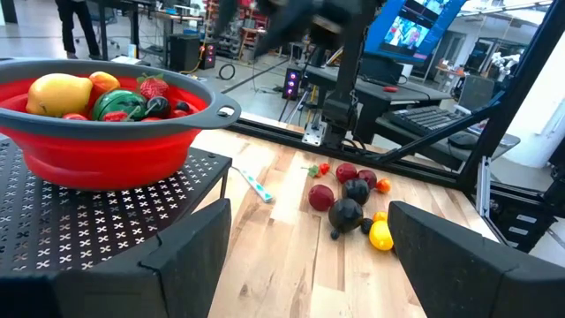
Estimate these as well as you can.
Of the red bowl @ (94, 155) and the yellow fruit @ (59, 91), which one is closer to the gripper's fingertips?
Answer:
red bowl
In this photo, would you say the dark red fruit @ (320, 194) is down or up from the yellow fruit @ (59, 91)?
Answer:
down
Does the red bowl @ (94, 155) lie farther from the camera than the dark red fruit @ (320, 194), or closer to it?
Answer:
closer
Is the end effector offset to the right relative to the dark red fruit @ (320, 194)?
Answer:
no
